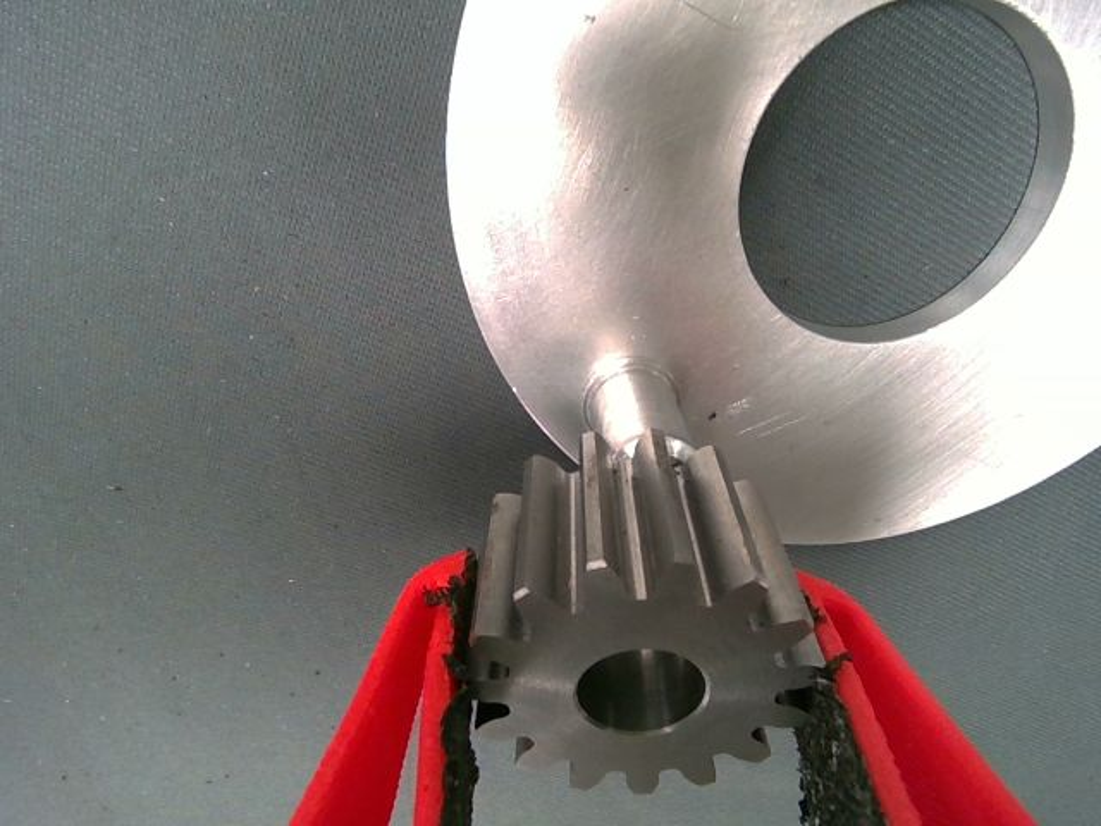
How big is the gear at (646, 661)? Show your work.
Actual size ~ 4.4 cm
Edge pixels: (635, 447), (653, 789)
Size in the image = sqrt((653 - 635)**2 + (789 - 447)**2) = 342 px
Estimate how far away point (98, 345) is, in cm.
11.1
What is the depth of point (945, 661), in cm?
15.5
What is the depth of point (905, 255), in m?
0.109
